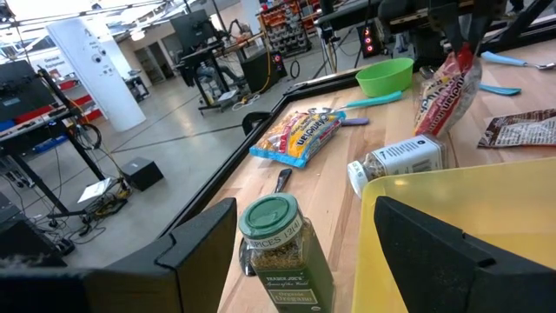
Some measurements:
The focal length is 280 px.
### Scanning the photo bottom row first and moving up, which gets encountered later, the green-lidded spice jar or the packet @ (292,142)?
the packet

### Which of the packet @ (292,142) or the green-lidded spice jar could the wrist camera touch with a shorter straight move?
the green-lidded spice jar

